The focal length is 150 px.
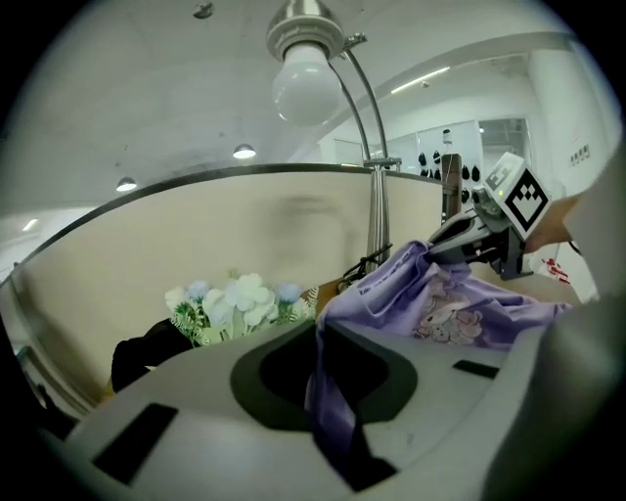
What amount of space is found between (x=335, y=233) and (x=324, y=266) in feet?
0.261

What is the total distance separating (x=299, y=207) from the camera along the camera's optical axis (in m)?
0.281

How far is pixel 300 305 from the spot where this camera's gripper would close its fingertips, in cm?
9.2

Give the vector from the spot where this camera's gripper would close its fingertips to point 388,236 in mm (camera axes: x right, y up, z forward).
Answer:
(110, 73, 115)

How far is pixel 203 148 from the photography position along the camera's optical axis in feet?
9.932

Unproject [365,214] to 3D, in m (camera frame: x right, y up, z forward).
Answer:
(0.126, 0.086, 0.361)

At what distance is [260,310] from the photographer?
142mm

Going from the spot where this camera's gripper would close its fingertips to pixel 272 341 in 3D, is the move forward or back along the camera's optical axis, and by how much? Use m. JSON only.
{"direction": "back", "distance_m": 0.037}

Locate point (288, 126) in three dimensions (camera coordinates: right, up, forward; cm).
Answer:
(-61.7, 270.3, 269.8)

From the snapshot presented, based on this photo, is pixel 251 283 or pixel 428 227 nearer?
pixel 251 283

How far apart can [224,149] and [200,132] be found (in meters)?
0.933

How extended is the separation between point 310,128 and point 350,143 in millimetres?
1219

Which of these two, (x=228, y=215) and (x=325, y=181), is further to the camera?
(x=325, y=181)

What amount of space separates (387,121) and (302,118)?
2.032 metres

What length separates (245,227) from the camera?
243mm

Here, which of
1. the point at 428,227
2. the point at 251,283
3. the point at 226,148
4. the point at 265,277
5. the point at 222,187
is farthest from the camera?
the point at 226,148

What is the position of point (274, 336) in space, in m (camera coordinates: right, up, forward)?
(-0.025, -0.052, 0.079)

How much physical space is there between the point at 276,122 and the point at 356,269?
13.092 ft

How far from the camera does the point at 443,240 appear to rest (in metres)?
0.191

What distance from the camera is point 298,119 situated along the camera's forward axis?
2.371 metres

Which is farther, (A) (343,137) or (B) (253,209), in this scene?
(A) (343,137)

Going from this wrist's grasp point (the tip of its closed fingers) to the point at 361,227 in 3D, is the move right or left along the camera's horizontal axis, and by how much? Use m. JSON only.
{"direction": "right", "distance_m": 0.107}

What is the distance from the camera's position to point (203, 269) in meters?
0.221

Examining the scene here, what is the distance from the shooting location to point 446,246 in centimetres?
17.2

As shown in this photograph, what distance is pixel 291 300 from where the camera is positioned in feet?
0.613

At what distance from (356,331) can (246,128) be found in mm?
4387

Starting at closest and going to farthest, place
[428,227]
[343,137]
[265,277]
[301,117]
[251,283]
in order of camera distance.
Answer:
[251,283], [265,277], [428,227], [301,117], [343,137]
